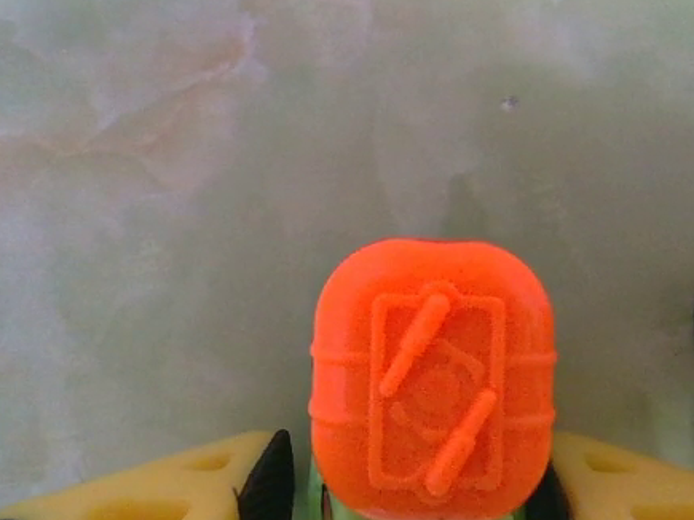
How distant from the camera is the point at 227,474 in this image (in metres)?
0.078

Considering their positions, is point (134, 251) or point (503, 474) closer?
point (503, 474)

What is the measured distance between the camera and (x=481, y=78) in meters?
0.096

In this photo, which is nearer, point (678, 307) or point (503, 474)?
point (503, 474)

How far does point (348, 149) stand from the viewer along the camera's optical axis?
0.098m

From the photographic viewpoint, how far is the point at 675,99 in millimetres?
94

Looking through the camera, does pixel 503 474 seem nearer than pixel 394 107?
Yes

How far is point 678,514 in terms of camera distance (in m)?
0.069

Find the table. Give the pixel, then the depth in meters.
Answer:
(130, 85), 0.101 meters

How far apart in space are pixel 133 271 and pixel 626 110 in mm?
81

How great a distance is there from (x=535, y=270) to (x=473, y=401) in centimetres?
4.1

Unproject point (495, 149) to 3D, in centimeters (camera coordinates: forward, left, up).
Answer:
(9.6, -2.3, 1.7)

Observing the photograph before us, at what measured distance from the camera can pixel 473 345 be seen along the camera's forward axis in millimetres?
60

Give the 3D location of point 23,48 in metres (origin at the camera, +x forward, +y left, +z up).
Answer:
(0.102, 0.051, 0.034)

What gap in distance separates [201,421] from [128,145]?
4.5cm

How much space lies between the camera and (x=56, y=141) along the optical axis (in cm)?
10.2

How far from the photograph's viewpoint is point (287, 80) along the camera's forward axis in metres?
0.099

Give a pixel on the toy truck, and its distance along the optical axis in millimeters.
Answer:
(433, 388), 60 millimeters

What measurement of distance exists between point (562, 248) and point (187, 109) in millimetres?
63
